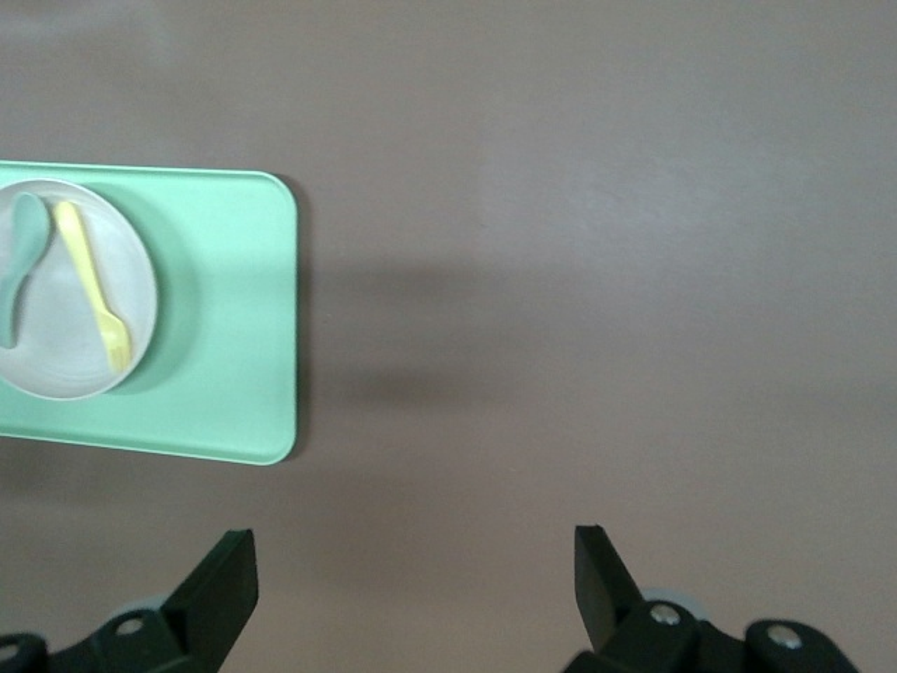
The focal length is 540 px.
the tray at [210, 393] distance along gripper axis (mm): 347
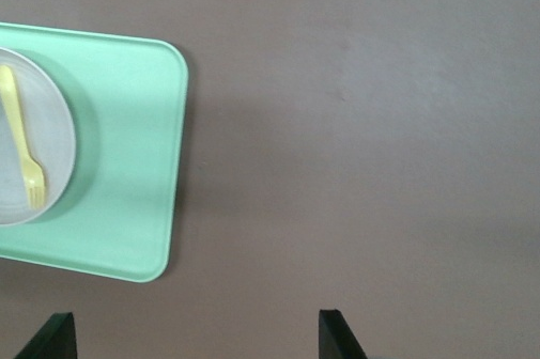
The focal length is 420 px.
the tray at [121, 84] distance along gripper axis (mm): 295
